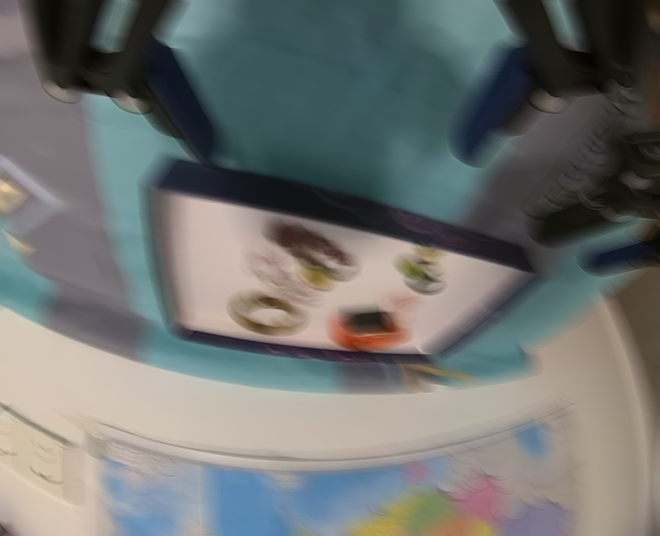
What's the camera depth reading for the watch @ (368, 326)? 270 mm
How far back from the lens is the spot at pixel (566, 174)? 159 mm
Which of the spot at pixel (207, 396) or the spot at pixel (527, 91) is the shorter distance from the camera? the spot at pixel (527, 91)
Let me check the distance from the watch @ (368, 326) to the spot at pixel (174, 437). 266 mm
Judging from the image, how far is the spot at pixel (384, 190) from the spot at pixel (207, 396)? 313 mm
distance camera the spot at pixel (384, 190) 174 mm
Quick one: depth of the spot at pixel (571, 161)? 150 mm
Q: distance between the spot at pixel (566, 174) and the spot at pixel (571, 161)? 12 mm
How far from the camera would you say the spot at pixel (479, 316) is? 275 mm
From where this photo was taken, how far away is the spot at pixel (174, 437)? 267 mm
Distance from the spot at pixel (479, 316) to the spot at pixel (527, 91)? 263 mm
